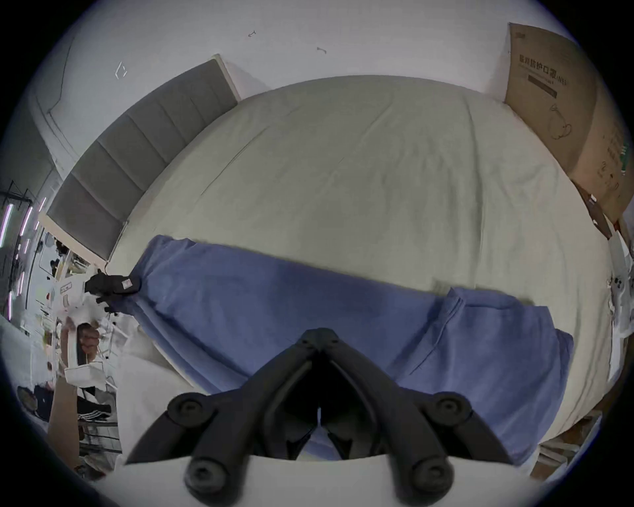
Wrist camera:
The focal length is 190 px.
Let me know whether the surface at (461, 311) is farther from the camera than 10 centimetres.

Yes.

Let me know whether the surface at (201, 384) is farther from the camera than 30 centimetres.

No.

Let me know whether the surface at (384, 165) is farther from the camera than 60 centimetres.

No.

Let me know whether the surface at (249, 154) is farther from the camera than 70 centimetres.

No.

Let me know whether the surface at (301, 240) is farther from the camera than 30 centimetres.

No.

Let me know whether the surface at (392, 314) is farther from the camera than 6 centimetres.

Yes.

